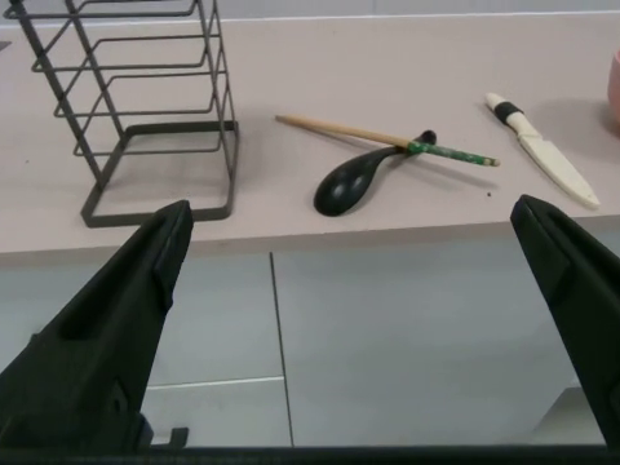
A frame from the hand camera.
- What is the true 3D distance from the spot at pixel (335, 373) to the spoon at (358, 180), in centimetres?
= 25.1
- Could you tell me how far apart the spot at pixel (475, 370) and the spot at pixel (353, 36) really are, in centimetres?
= 55.9
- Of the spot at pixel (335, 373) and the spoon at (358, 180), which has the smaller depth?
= spoon at (358, 180)
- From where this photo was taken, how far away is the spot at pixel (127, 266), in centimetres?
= 10.0
